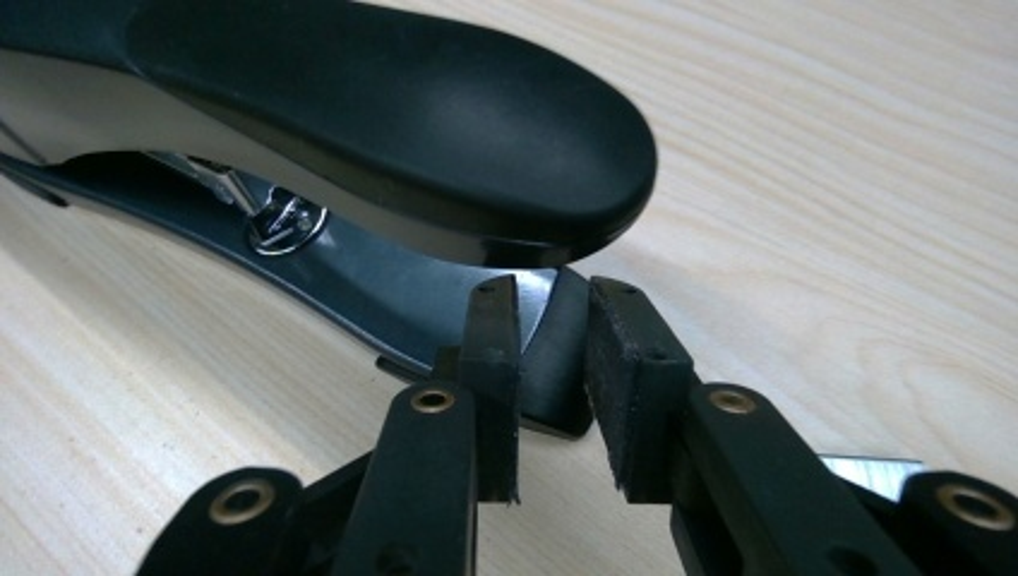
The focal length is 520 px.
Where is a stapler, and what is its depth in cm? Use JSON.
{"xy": [368, 147], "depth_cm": 7.6}
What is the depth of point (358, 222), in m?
0.074
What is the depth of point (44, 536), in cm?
13.7
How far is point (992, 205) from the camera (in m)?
0.179
